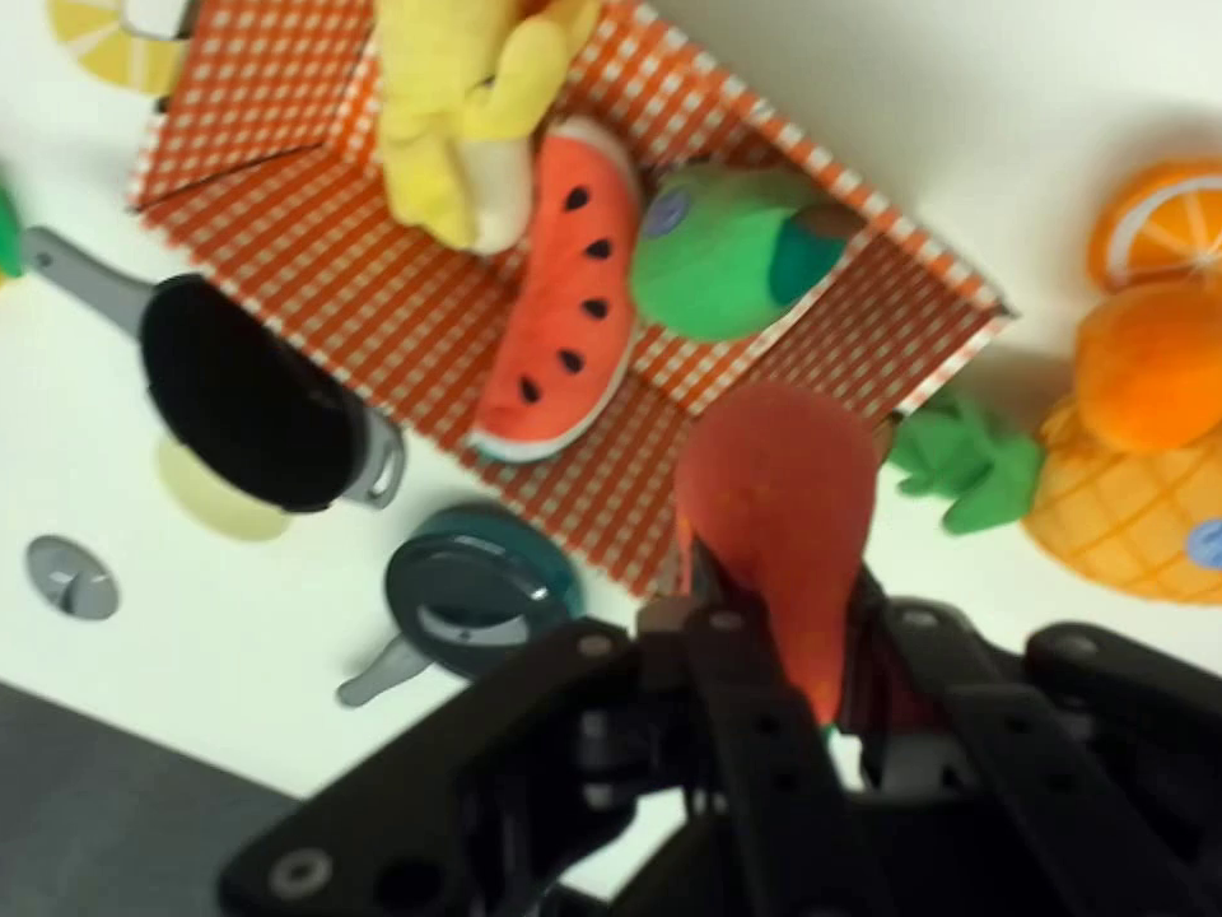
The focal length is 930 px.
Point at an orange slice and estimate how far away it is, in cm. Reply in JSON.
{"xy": [1193, 237], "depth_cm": 30.6}
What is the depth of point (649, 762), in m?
0.123
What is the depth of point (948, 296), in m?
0.308
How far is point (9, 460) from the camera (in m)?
0.623
